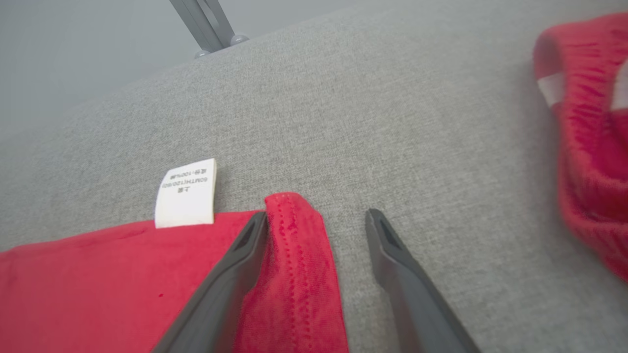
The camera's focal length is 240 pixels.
Query: Please tell me whether the surface at (323, 305) or the surface at (325, 189) is farther from the camera.
Result: surface at (325, 189)
Query: how much further is the surface at (164, 208) than the surface at (348, 307) from the cam
Answer in centimeters. Leave out the unit.
Result: 2.4
Query: In this picture, how far from the camera is the surface at (514, 49) in centimeters? Leave out the unit.
Result: 11.7
Query: Would you say the surface at (331, 105) or the surface at (402, 166) is farther from the camera?
Result: surface at (331, 105)
